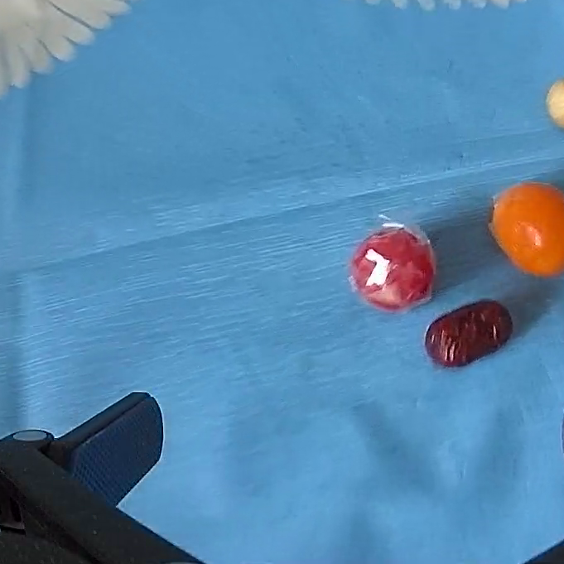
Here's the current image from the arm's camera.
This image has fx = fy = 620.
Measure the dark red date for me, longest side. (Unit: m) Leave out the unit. 0.033
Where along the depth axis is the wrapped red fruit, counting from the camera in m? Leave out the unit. 0.215
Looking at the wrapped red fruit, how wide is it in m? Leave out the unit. 0.031
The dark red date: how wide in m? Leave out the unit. 0.020
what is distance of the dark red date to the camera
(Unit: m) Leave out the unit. 0.212
